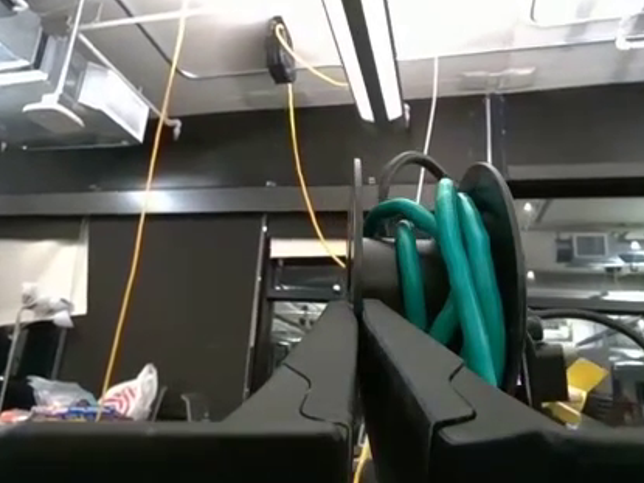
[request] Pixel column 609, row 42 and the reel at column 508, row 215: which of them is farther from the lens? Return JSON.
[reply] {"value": "pixel column 609, row 42"}
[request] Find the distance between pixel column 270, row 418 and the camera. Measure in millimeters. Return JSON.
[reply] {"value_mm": 58}
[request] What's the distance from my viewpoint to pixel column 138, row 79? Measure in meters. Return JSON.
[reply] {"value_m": 3.767}
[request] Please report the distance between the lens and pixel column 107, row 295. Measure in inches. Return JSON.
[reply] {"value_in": 143.4}
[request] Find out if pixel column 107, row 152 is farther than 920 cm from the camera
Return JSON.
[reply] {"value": false}
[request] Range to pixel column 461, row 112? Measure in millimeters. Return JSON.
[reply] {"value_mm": 3693}
